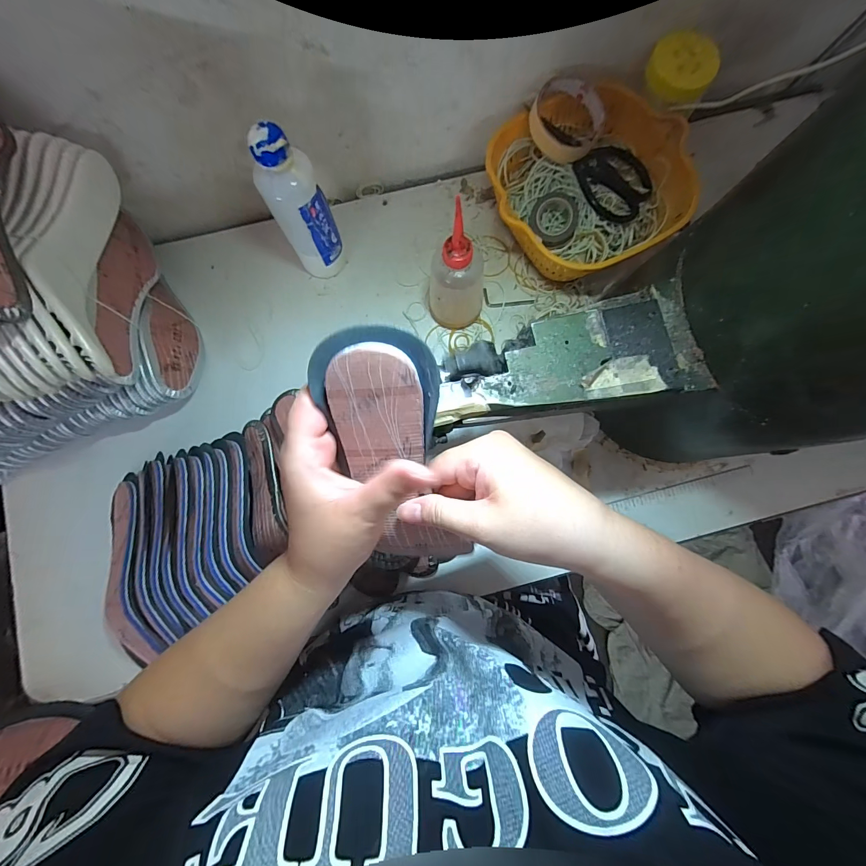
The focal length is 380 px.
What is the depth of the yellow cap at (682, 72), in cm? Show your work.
Opposite edges: (645, 67), (720, 67)
Real span ~ 8.1 cm
Apparent span = 720 - 645 = 75 px
Distance = focal length * real span / apparent span = 380 * 8.1 / 75 = 41.0 cm
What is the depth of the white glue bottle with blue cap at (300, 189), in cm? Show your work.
Opposite edges: (256, 122), (333, 276)
Real span ~ 18.4 cm
Apparent span = sqrt((333 - 256)**2 + (276 - 122)**2) = 172 px
Distance = focal length * real span / apparent span = 380 * 18.4 / 172 = 40.7 cm
